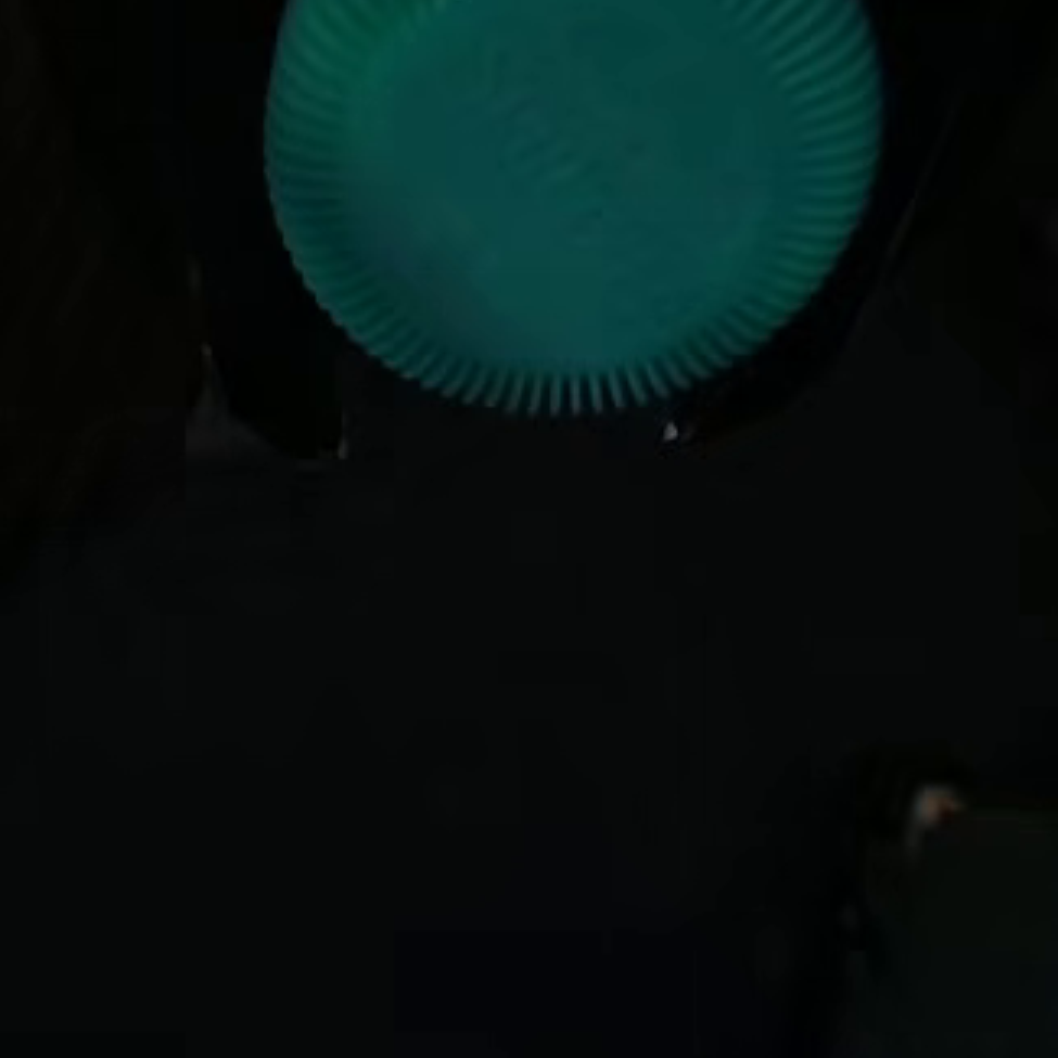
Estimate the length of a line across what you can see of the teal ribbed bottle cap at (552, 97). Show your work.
True size ≈ 3.3 cm
Edges: (271, 97), (877, 97)
Size in pixels = 877 - 271 = 606 px
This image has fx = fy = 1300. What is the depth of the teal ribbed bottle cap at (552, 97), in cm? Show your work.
Distance from the camera = focal length · true size / size in pixels = 1300 · 3.3 / 606 = 7.1 cm
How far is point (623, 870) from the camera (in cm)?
57.5
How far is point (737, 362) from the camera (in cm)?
8.5
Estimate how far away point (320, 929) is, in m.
0.593
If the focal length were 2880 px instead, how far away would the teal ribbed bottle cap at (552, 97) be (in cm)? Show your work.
Distance from the camera = focal length · true size / size in pixels = 2880 · 3.3 / 606 = 15.7 cm
